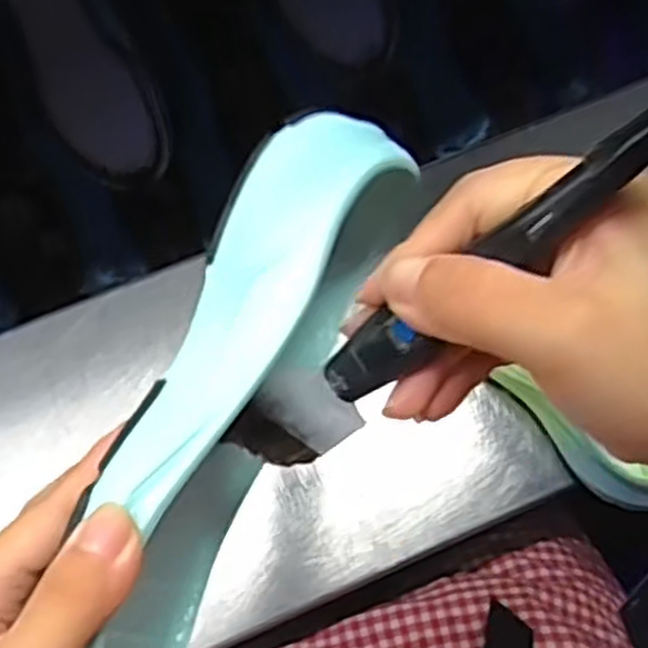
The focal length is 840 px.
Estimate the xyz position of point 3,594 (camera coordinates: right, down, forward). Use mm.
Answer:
(-87, 73, 220)

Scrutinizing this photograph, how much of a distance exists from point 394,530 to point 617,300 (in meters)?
0.331

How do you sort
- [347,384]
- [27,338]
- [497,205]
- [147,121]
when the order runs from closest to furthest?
[497,205], [347,384], [27,338], [147,121]

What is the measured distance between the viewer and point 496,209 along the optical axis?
8.88 inches

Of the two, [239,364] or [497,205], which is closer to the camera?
[497,205]

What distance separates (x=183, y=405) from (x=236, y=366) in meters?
0.020

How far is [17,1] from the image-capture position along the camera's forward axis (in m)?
0.630

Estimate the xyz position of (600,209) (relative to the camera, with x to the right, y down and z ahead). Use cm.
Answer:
(6.7, -2.7, 21.4)

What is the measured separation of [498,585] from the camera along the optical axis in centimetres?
53.7

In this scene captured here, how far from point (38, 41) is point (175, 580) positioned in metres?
0.474

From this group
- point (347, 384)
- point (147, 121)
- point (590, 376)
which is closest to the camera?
point (590, 376)

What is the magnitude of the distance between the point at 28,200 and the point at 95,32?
156 mm

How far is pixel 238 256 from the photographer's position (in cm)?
26.3

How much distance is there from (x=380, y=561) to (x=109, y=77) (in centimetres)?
39.2

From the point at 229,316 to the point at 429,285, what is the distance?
69 mm

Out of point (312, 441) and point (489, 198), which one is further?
point (312, 441)

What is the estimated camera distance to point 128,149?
0.633 metres

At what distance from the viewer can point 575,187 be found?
208mm

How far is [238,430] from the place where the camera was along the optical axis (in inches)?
10.90

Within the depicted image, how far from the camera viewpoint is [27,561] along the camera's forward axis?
0.739 ft

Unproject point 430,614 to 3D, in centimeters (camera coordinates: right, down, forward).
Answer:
(6.9, 18.6, 52.5)

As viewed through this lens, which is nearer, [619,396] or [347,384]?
[619,396]

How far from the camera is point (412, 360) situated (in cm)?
24.0
